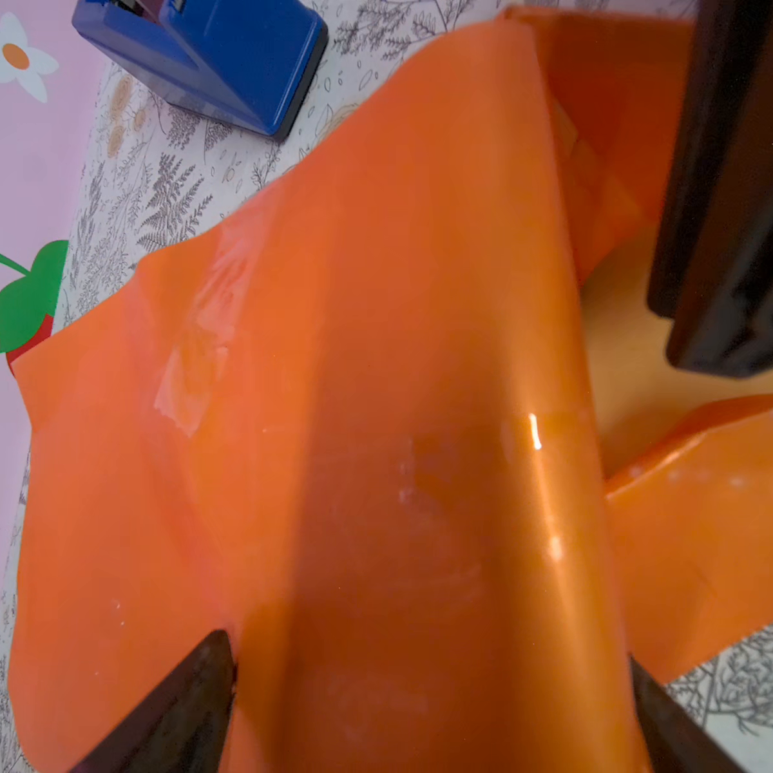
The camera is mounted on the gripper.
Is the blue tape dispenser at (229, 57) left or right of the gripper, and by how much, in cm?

Left by 8.7 cm

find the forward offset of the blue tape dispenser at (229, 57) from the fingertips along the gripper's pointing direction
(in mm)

Approx. 189 mm

